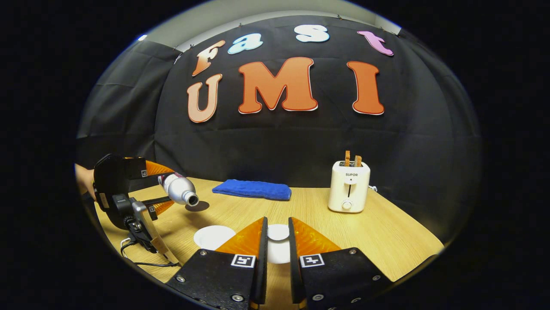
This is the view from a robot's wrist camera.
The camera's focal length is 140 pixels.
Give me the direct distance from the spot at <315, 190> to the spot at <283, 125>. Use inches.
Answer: It comes to 14.0 inches.
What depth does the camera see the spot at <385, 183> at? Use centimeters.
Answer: It's 48.1 centimeters away.
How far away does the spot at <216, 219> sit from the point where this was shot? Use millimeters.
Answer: It's 347 millimeters away.
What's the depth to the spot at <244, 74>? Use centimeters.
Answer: 56.1 centimeters or so.
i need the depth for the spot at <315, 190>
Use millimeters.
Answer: I'd estimate 586 millimeters.
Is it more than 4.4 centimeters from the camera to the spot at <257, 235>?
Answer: Yep
